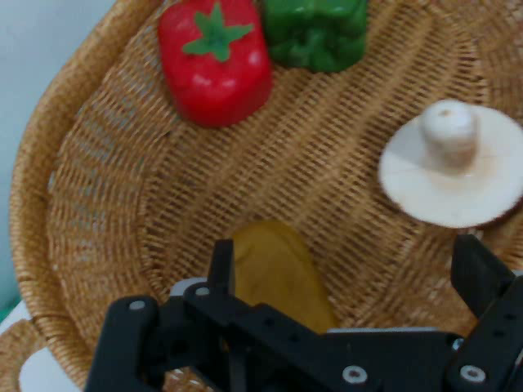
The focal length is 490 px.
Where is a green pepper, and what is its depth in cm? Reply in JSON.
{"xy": [315, 32], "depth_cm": 30.3}
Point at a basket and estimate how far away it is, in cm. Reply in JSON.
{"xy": [91, 196], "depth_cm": 31.1}
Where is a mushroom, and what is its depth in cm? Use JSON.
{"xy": [451, 167], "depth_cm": 25.8}
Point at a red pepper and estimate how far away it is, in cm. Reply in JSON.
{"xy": [215, 60], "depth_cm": 28.2}
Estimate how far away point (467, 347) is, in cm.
10.3
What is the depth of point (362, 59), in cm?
34.1
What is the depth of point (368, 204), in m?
0.31
